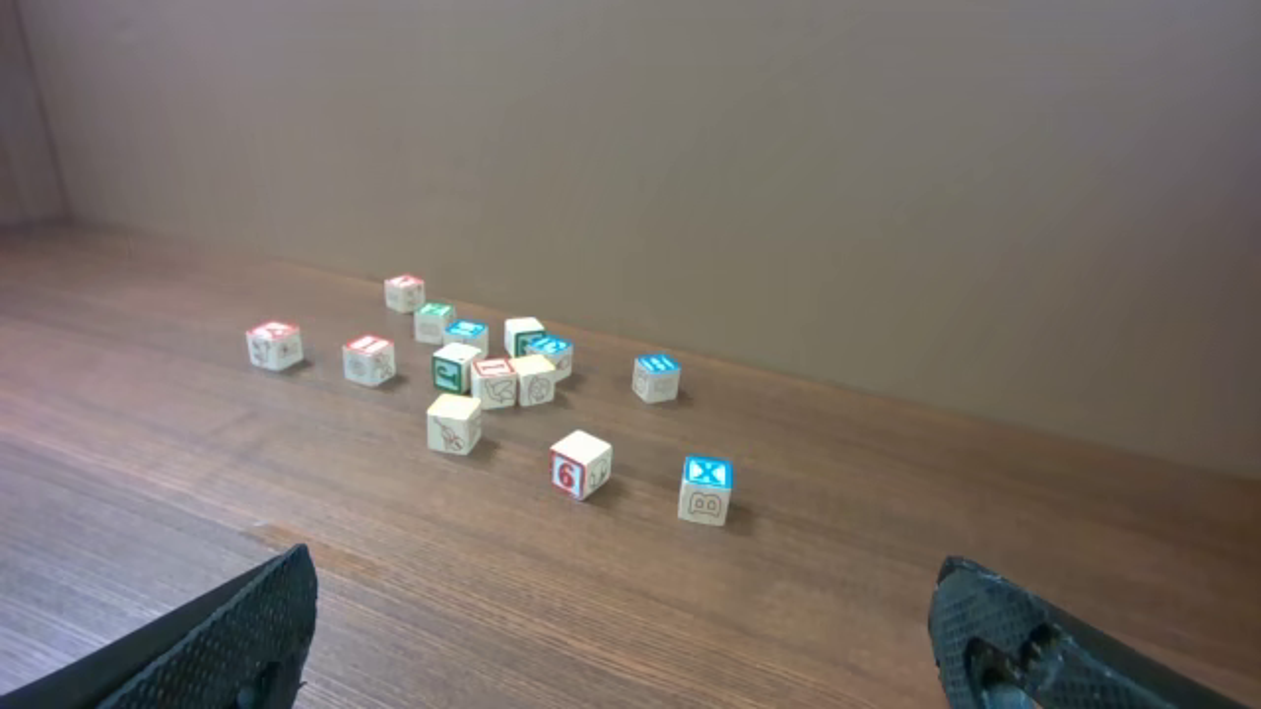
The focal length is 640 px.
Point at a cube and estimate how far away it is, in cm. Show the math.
Pixel: (580, 453)
Opposite edges: (582, 432), (582, 499)
Size in pixels = 499 - 432 = 67 px
Real size: about 4.4 cm
Distance = focal length * real size / size in pixels = 640 * 4.4 / 67 = 42.0 cm
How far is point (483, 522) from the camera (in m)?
0.39
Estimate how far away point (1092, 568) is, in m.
0.40
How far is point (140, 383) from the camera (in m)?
0.49
